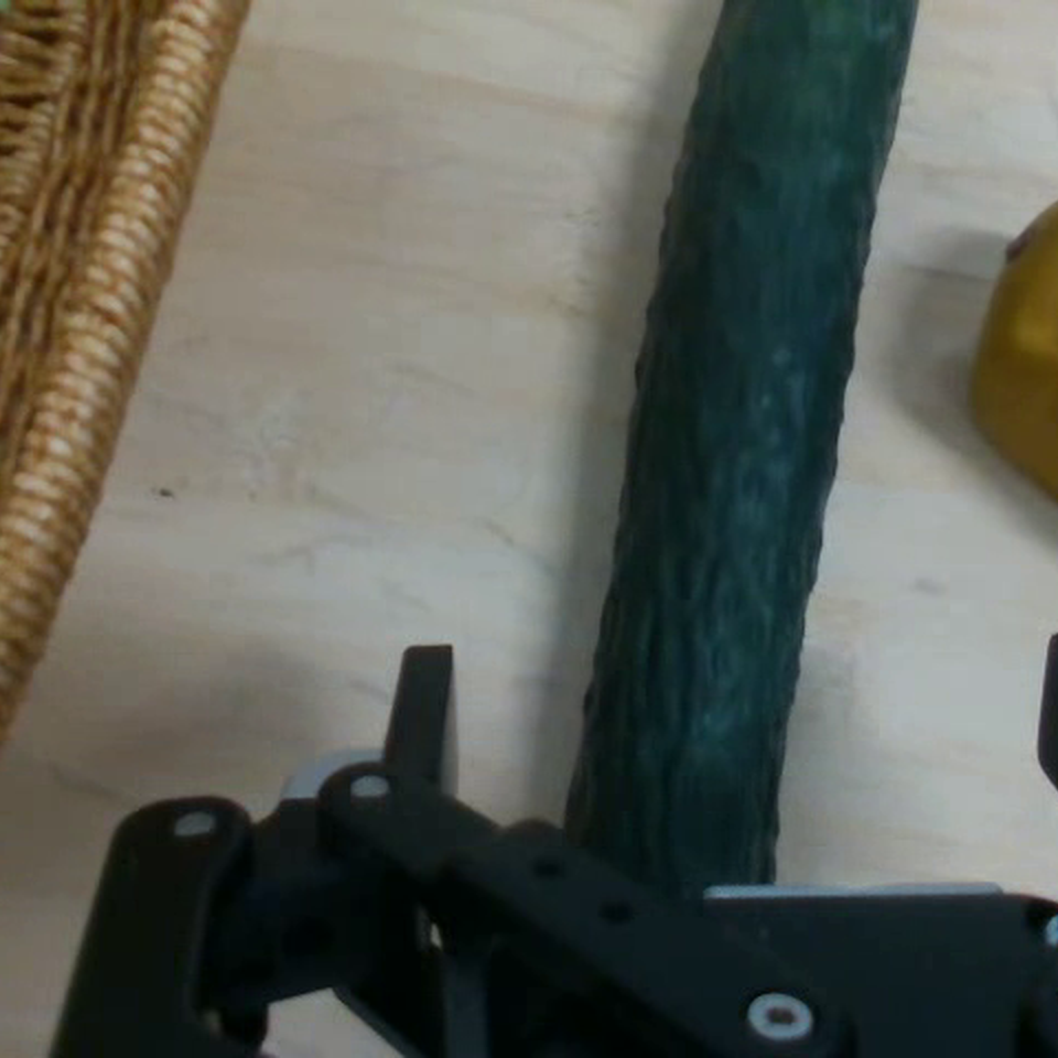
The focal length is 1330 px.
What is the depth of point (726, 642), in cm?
21.5
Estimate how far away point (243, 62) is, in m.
0.275
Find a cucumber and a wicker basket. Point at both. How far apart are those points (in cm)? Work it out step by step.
Cucumber: at (750, 336), depth ≈ 22.9 cm
Wicker basket: at (1, 265), depth ≈ 24.4 cm
Difference in the image plane ≈ 13.5 cm
Depth difference = 24.4 - 22.9 = 1.5 cm
Straight-line distance = √(difference in the image plane² + depth difference²) = √(13.5² + 1.5²) = 13.6 cm
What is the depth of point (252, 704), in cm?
23.5
